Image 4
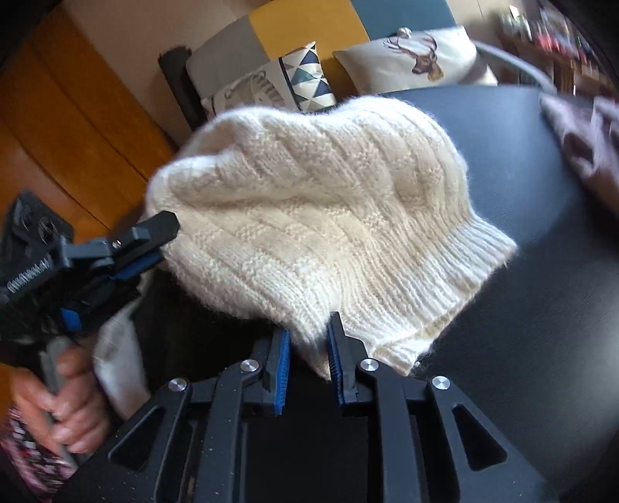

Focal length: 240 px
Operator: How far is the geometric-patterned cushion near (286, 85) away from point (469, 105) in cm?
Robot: Around 63.2 cm.
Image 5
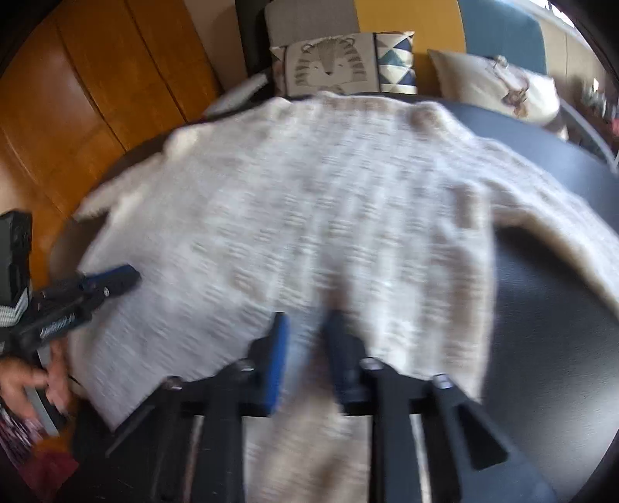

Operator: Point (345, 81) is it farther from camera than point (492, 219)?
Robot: Yes.
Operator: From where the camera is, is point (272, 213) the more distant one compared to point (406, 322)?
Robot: Yes.
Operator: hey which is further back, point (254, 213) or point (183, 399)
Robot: Point (254, 213).
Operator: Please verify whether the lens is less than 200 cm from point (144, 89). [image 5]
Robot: Yes.
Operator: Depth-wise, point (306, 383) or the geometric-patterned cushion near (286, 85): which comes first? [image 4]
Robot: Point (306, 383).
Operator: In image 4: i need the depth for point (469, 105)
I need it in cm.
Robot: Around 19.6 cm.
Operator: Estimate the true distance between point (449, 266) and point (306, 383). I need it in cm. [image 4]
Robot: Around 10.8 cm.
